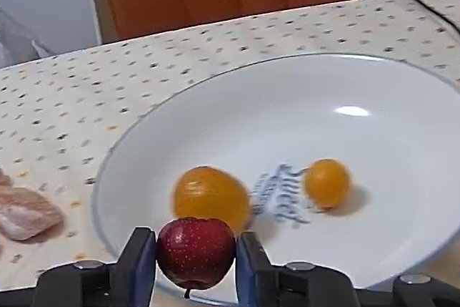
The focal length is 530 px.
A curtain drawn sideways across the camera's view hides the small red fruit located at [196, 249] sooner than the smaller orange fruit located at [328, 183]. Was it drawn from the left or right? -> left
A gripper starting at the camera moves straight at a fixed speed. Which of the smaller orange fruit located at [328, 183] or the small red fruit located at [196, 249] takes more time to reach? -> the smaller orange fruit
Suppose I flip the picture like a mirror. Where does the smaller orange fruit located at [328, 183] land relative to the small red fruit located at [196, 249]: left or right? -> left
